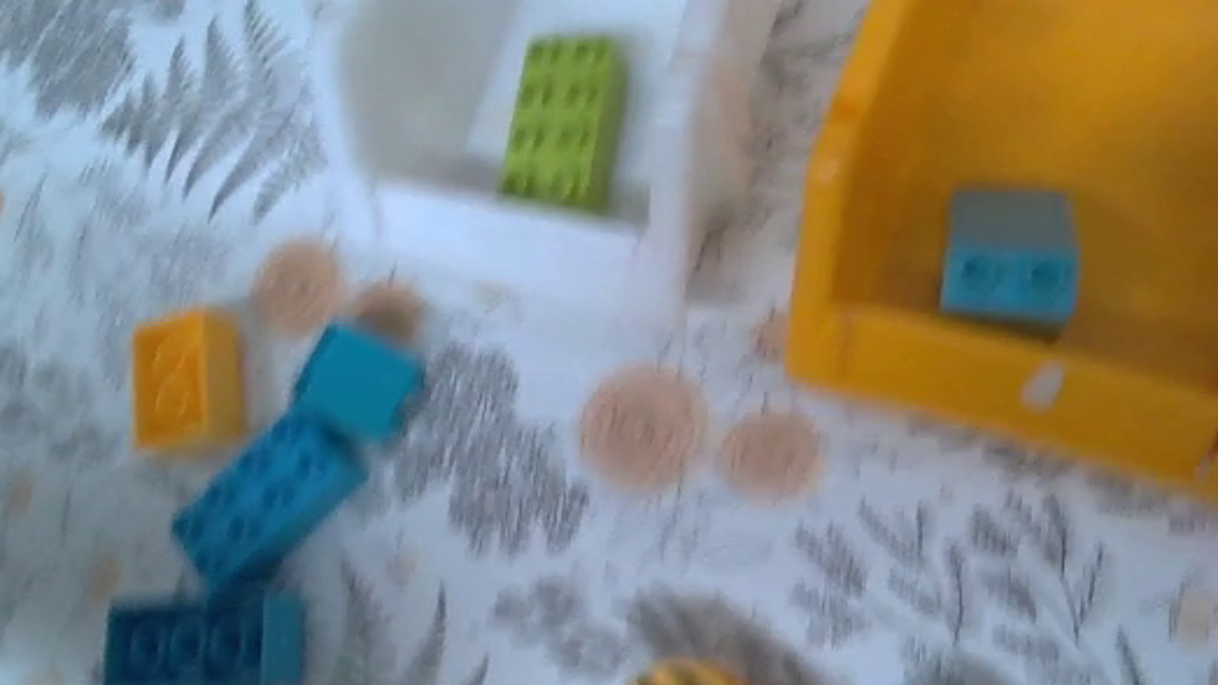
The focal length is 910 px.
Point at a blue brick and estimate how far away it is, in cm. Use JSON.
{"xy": [296, 474], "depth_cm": 29.8}
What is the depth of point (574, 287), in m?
0.275
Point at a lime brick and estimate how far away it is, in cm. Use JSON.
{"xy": [569, 101], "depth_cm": 29.9}
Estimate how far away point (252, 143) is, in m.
0.365
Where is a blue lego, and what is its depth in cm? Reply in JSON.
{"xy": [1014, 252], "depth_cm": 23.1}
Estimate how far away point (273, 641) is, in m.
0.290
